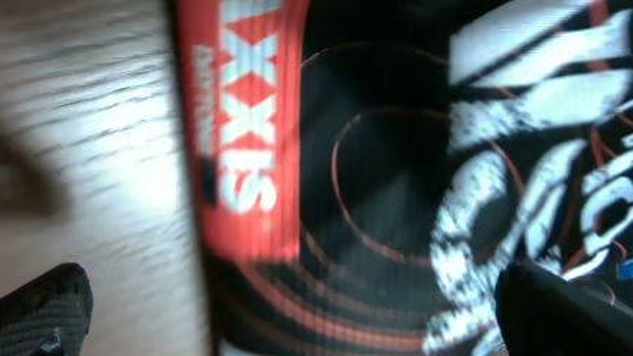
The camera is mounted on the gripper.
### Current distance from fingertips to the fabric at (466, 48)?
My estimate: 5.9 centimeters.

